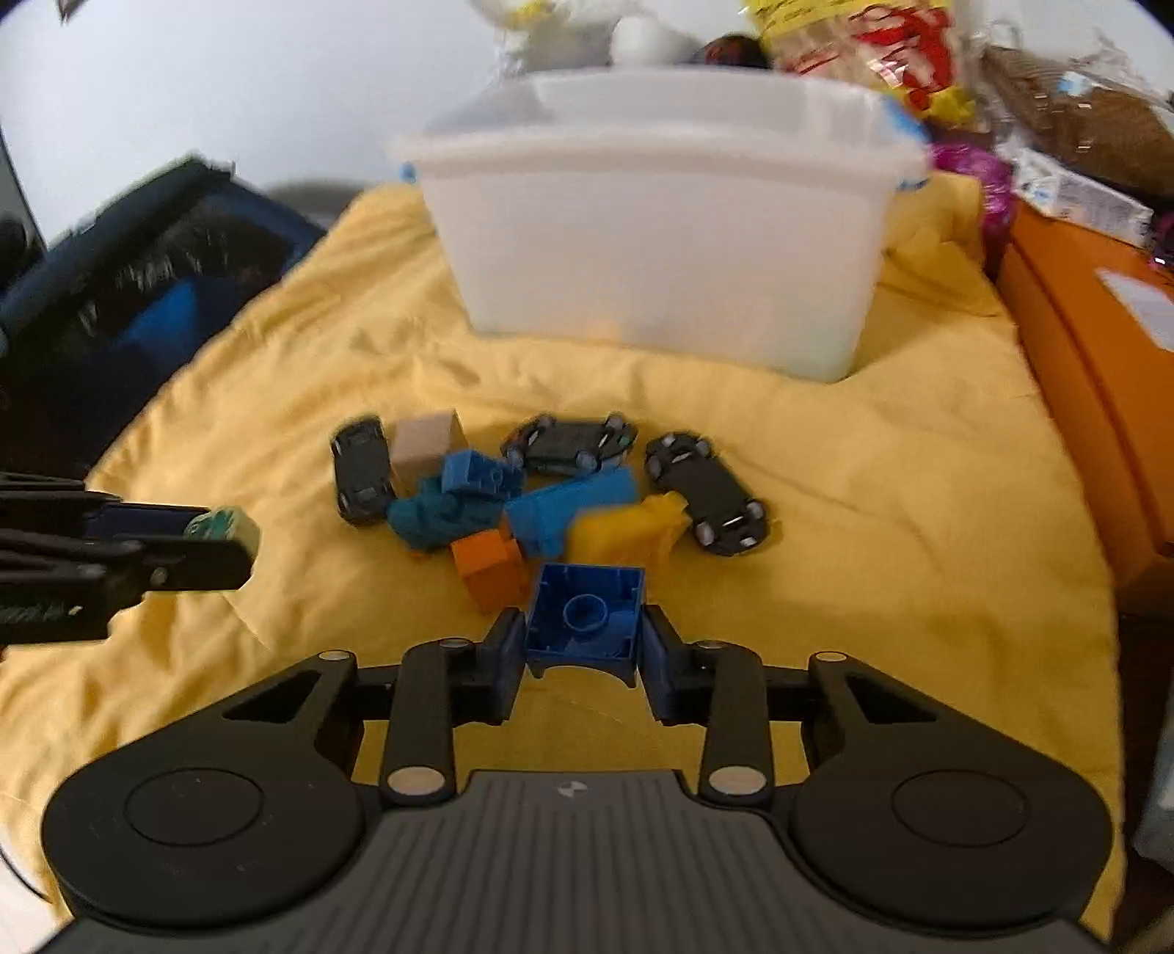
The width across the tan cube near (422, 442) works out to 37 mm.
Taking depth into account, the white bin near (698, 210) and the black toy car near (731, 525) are 144 mm apart.
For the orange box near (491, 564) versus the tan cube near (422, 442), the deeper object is the tan cube.
